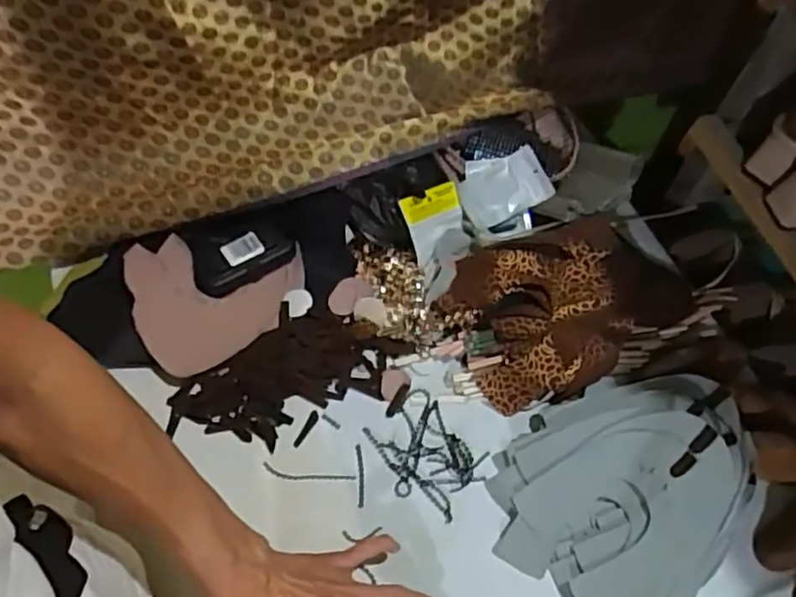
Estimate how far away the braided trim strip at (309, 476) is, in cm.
63.0
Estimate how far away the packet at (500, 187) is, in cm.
76.1
